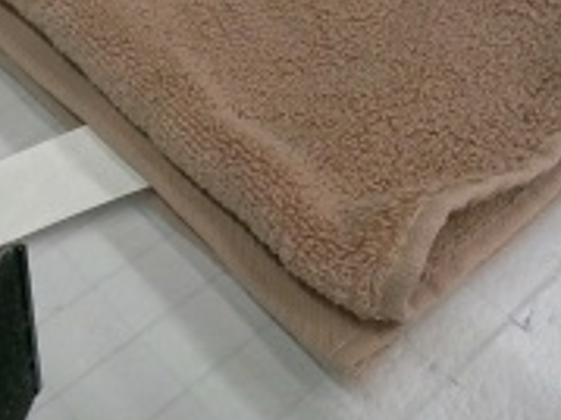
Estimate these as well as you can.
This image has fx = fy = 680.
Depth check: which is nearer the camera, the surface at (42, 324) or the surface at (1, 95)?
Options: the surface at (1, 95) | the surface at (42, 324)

the surface at (42, 324)

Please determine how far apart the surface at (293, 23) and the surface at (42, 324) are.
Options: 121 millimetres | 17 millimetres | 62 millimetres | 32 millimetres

121 millimetres

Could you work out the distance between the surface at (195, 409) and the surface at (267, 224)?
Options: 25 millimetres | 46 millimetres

46 millimetres

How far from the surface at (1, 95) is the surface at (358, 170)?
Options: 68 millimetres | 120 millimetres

120 millimetres

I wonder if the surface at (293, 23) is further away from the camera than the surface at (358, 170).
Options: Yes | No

Yes

